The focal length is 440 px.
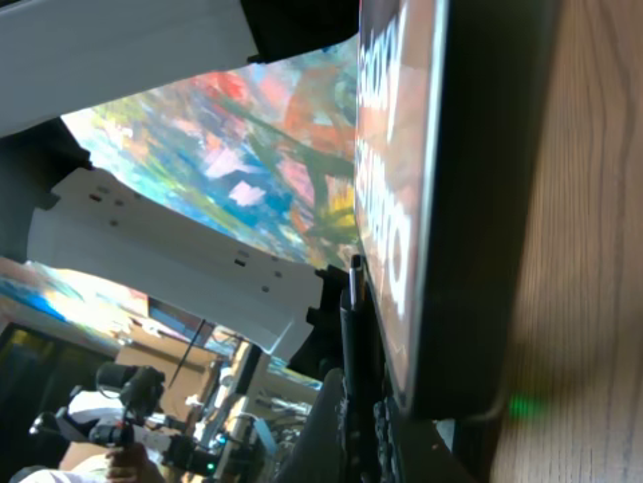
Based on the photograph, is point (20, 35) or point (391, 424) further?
point (20, 35)

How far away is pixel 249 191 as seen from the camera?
1.301 metres

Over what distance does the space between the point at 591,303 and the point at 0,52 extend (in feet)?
1.240

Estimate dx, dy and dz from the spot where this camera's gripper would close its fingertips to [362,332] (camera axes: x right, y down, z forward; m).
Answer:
(0.002, -0.016, -0.005)

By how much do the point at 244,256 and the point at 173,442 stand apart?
124.9 cm

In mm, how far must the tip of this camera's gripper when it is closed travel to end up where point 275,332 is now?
223

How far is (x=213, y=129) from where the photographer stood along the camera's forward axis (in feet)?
3.682

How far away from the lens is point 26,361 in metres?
4.340

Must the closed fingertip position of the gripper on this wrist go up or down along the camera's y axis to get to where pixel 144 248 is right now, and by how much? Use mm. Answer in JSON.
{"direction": "up", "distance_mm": 30}

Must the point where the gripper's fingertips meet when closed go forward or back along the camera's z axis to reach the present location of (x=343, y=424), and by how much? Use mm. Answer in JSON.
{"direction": "back", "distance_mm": 22}

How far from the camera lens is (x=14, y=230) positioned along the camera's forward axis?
0.899 feet

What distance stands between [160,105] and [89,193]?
91.3cm

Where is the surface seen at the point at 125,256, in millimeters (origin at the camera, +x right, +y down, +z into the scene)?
(-127, 10, 292)

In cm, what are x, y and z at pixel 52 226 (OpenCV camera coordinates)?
(-16.5, -1.0, 27.9)

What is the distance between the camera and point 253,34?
7.80 inches

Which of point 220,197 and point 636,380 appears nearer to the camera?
point 636,380

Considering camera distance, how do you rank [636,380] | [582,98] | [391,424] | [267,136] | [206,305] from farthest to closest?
[267,136], [582,98], [206,305], [636,380], [391,424]

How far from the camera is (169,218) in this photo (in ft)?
1.027

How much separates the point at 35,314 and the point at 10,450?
1.308 metres

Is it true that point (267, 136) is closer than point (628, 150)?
No

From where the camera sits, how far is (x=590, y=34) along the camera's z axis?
1.414ft

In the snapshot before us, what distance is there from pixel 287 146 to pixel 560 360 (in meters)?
0.878

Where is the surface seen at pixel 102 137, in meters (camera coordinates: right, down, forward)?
(-0.651, -0.310, 1.339)

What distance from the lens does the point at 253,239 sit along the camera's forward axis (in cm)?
154.1

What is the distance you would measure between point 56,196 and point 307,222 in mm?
1051

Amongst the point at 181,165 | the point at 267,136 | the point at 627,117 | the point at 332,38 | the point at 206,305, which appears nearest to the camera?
the point at 332,38

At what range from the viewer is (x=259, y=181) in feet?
4.086
